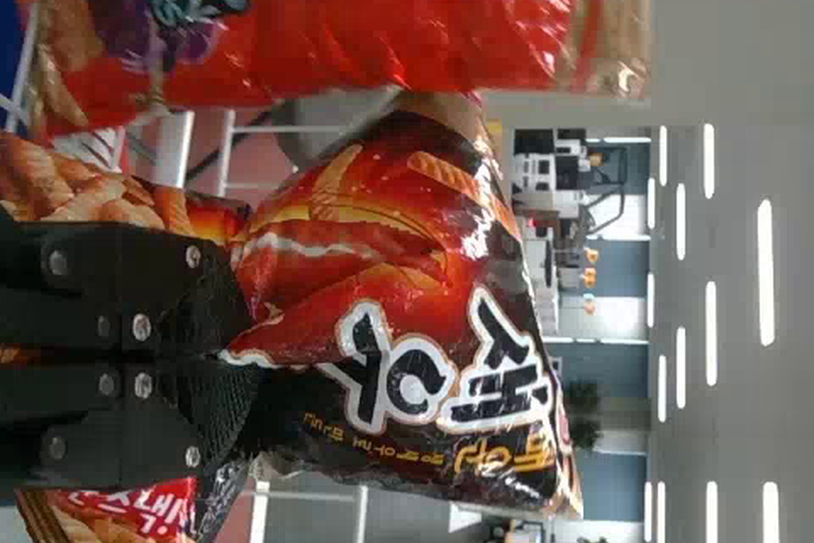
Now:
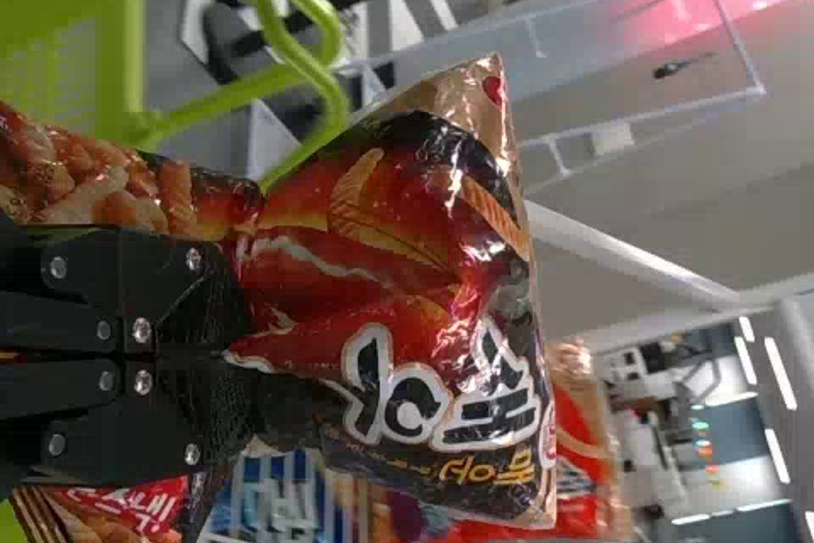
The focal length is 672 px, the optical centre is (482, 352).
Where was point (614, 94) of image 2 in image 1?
out of view
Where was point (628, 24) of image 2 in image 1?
out of view
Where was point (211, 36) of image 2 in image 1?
out of view
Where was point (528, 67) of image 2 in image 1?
out of view
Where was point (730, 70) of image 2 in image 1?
out of view
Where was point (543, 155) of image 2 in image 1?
out of view
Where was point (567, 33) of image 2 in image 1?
out of view
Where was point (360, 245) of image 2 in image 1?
moved
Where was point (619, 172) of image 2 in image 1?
out of view
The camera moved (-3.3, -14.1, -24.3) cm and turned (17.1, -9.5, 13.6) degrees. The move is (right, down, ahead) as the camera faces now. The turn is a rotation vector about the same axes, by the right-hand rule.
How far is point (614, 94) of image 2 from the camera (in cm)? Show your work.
Same point in image 1: out of view, so can't triangulate
Estimated depth ~ 211.6 cm
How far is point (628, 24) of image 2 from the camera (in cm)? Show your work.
Same point in image 1: out of view, so can't triangulate
Estimated depth ~ 217.2 cm
